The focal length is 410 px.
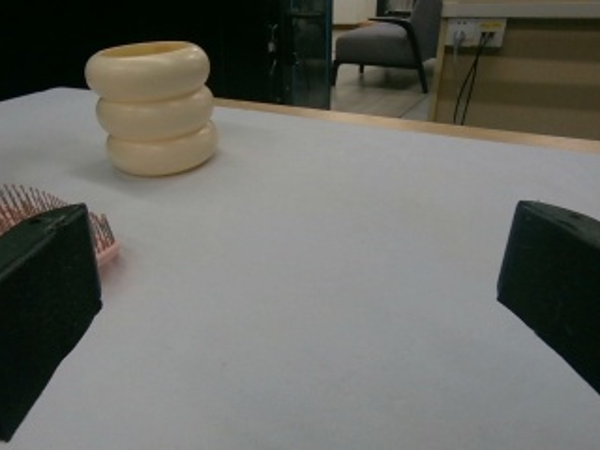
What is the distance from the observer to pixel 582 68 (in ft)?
4.22

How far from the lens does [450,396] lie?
162 mm

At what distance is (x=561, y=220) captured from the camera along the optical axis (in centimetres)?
8.5

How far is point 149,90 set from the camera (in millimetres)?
311

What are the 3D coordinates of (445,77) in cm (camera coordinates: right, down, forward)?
(50.9, -52.0, 147.6)

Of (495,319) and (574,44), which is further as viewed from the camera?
(574,44)

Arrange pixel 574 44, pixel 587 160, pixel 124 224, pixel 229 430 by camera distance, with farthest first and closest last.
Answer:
pixel 574 44
pixel 587 160
pixel 124 224
pixel 229 430

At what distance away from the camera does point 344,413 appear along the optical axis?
0.16m

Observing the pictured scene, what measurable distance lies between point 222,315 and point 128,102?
21.2cm

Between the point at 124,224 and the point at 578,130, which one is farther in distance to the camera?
the point at 578,130

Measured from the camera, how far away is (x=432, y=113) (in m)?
1.56

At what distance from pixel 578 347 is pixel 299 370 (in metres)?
0.11

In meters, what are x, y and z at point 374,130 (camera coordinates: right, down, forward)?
(0.079, -0.103, 0.450)

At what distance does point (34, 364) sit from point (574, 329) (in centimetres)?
9.8

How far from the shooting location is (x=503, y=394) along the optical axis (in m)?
0.16

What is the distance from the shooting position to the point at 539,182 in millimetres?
326

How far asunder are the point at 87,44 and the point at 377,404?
1.51 meters

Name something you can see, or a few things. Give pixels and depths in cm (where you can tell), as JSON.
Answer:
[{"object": "cream cup", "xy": [150, 107], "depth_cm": 32.2}, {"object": "brush", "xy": [14, 220]}]
